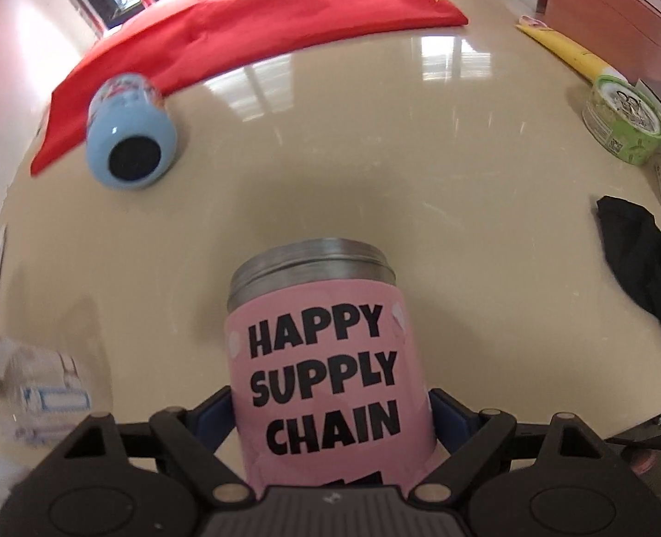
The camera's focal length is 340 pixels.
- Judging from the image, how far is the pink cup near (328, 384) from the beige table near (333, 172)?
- About 17.7 cm.
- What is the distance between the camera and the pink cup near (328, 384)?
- About 9.5 cm.
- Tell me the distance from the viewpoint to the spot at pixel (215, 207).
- About 25.1 cm.
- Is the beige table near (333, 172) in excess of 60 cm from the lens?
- No.
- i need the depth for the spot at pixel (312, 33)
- About 32.3 cm.
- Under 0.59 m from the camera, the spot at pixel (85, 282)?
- Yes.
